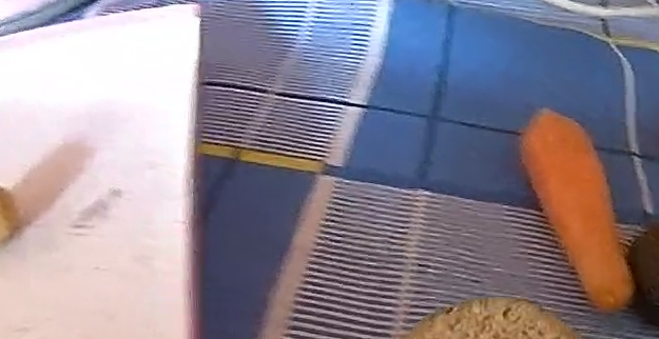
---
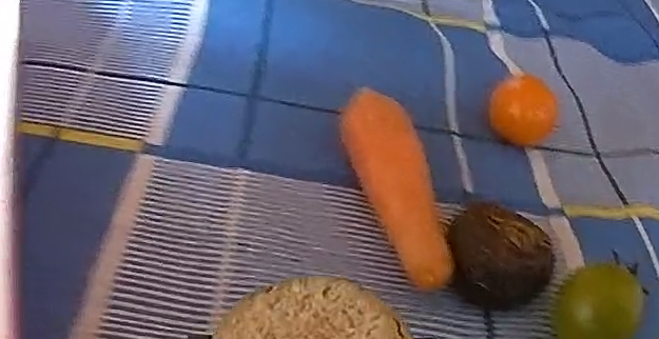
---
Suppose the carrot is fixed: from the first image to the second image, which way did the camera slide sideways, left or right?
Right.

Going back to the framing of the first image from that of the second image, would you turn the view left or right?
Left.

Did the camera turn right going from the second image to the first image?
No.

